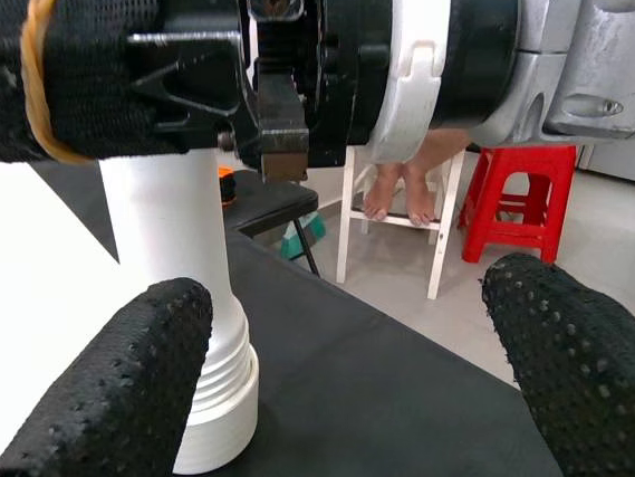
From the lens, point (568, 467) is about 7 centimeters away.
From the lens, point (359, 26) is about 8 centimeters away.
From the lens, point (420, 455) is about 20 centimeters away.
